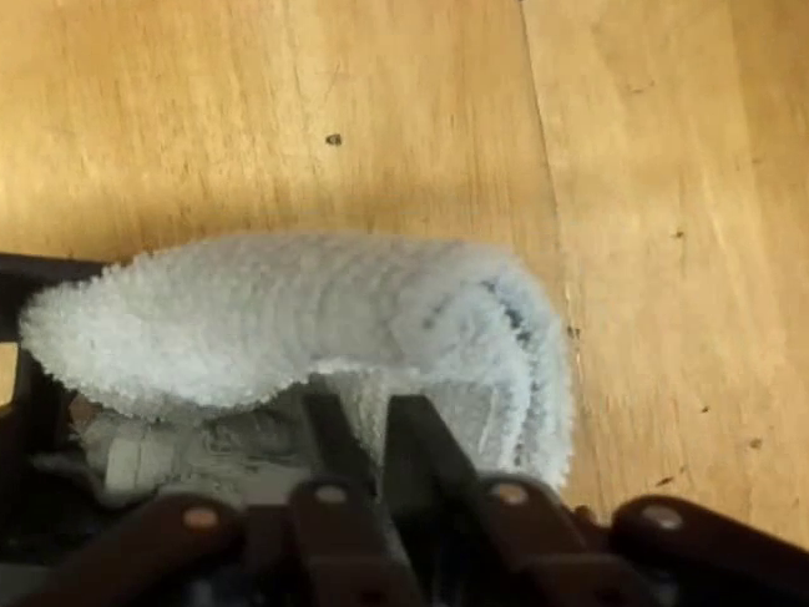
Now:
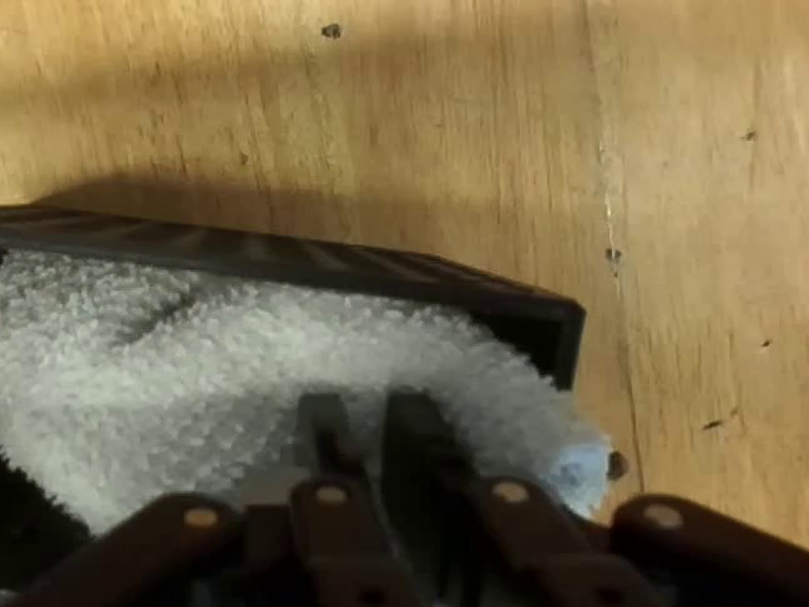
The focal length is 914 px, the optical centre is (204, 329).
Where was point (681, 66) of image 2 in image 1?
[621, 176]
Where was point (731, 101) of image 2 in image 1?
[662, 205]
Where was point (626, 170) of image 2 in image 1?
[581, 260]
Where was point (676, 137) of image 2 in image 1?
[620, 234]
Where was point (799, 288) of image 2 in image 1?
[727, 362]
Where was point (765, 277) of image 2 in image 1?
[699, 352]
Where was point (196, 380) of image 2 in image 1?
[268, 399]
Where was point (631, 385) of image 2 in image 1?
[593, 445]
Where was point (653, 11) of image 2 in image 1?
[597, 132]
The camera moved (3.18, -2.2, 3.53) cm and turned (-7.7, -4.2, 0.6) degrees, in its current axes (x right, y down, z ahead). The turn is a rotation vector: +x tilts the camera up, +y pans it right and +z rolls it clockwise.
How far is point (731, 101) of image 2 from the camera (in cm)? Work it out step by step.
Same point in image 1: (662, 205)
Lens distortion: small
Corrected for the turn = (662, 205) rotated by (7.7, 4.2, -0.6) degrees = (762, 63)
Disparity in y = 63 - 101 = -38 px
Pixels from centre = 63 - 329 = -266 px
Depth = (focal length × move down - pixels from centre × move ahead) / disparity = (914 × (-2.2) - (-266) × 3.53) / (-38) = (-2010.8 - (-938.98)) / (-38) = -1071.82 / (-38) = 28.2 cm
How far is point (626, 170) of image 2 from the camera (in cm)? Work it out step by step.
Same point in image 1: (581, 260)
Lens distortion: small
Corrected for the turn = (581, 260) rotated by (7.7, 4.2, -0.6) degrees = (669, 125)
Disparity in y = 125 - 170 = -45 px
Pixels from centre = 125 - 329 = -204 px
Depth = (focal length × move down - pixels from centre × move ahead) / disparity = (914 × (-2.2) - (-204) × 3.53) / (-45) = (-2010.8 - (-720.12)) / (-45) = -1290.68 / (-45) = 28.7 cm
